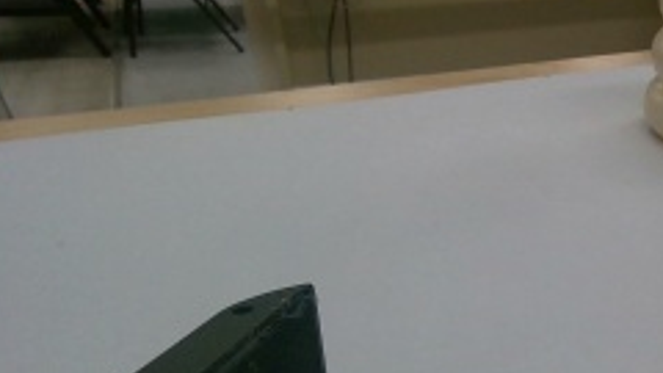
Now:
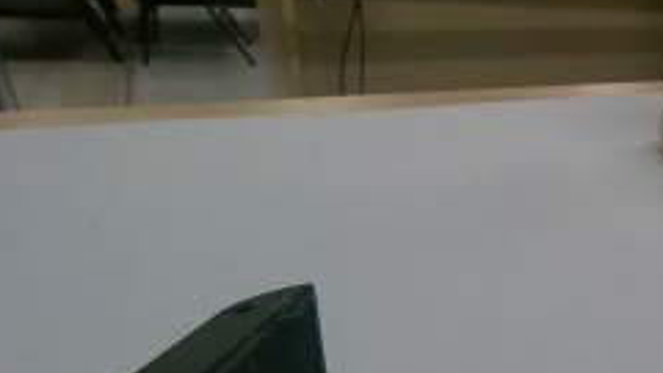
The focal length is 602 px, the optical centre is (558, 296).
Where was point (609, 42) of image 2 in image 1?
[599, 9]
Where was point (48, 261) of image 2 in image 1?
[17, 285]
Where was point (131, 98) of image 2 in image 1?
[121, 94]
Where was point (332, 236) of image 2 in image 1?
[309, 241]
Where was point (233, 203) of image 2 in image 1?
[207, 211]
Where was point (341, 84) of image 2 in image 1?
[329, 69]
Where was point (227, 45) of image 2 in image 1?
[214, 32]
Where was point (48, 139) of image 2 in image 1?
[17, 154]
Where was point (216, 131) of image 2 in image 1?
[190, 134]
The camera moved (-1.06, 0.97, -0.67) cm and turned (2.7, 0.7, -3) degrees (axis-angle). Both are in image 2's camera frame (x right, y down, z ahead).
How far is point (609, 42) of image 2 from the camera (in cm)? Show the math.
Match in image 1: (599, 9)
Lens distortion: small
With the camera's turn undone = (599, 9) rotated by (-2.7, -0.7, 3) degrees = (605, 46)
Disparity in x = 605 − 609 = -4 px, too small to triangulate
Estimated depth ≈ 173.0 cm
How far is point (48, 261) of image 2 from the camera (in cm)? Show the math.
Match in image 1: (17, 285)
Lens distortion: too large to triangulate
Estimated depth ≈ 23.7 cm
